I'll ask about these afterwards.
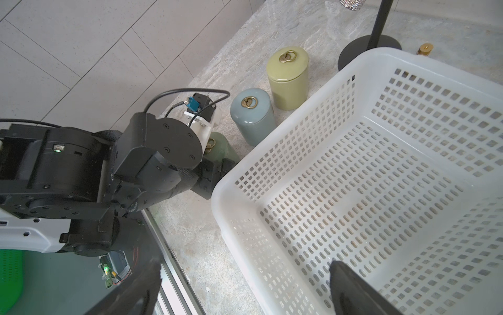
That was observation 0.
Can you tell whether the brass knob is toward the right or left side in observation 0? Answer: right
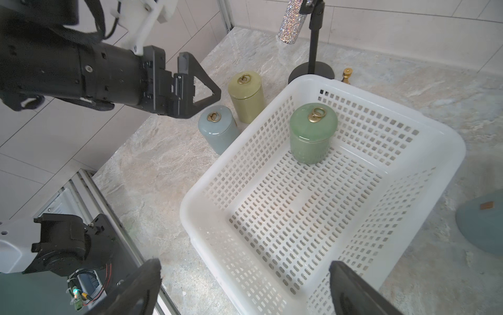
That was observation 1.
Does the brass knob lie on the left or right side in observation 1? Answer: right
